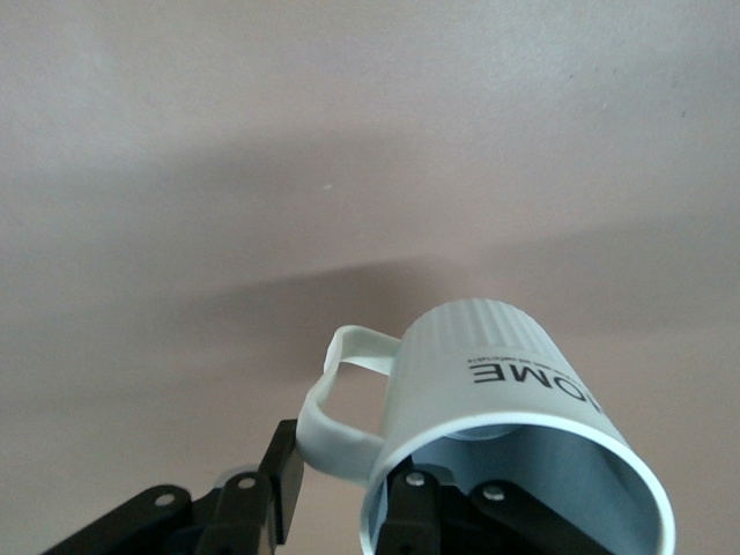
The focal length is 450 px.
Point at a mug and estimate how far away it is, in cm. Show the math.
Location: (487, 404)
Opposite edges: (297, 426), (613, 426)
Size in pixels = 613 - 297 = 316 px
Physical size ≈ 9.1 cm
Depth = focal length × physical size / size in pixels = 450 × 9.1 / 316 = 13.0 cm
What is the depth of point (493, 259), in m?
0.318
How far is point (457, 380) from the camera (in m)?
0.133
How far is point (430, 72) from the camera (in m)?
0.275
